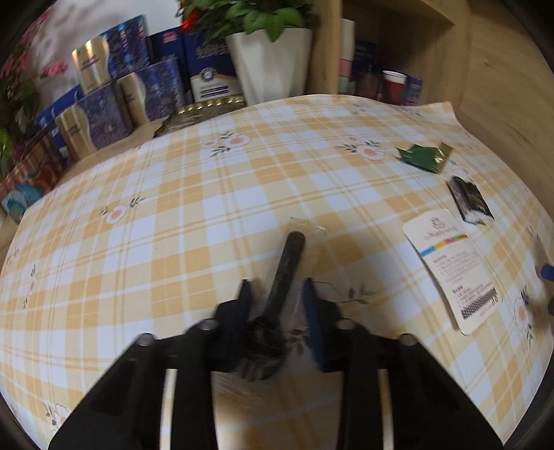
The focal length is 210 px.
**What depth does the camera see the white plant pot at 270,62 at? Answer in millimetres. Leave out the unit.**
301

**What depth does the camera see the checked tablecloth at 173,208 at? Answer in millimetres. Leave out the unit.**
183

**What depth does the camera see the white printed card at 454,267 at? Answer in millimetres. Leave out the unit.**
117

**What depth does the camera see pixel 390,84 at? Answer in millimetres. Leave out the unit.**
406

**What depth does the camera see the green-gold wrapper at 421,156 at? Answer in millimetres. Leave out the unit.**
197

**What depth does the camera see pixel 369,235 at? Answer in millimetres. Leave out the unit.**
155

